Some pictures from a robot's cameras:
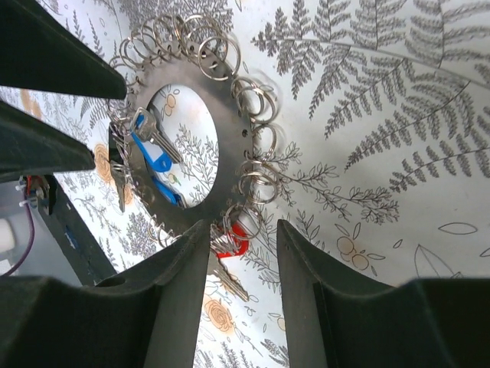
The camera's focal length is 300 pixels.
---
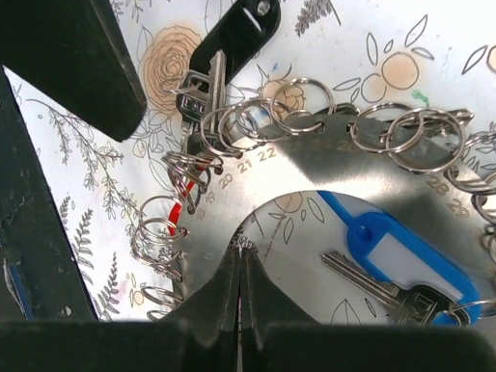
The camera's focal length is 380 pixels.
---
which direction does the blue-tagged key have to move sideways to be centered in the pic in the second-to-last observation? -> right
